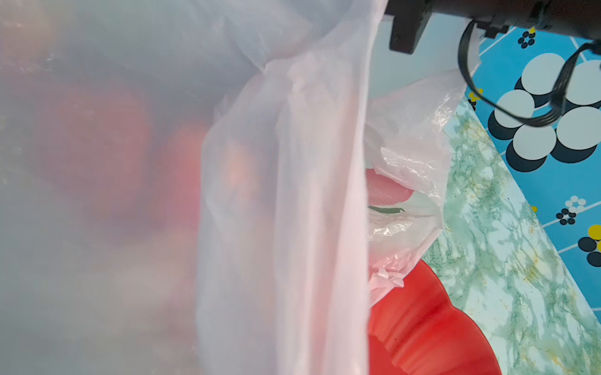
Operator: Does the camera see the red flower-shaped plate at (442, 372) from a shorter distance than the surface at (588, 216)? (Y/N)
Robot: Y
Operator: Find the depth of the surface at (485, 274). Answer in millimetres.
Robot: Approximately 426 mm.
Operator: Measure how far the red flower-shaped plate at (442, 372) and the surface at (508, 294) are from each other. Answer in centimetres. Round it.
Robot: They're about 23 cm apart.
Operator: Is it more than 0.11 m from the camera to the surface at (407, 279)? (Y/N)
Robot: Y
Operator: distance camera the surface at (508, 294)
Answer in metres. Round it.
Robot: I'd estimate 0.43 m.
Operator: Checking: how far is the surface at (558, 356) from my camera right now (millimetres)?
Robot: The camera is 429 mm from the surface at (558, 356).
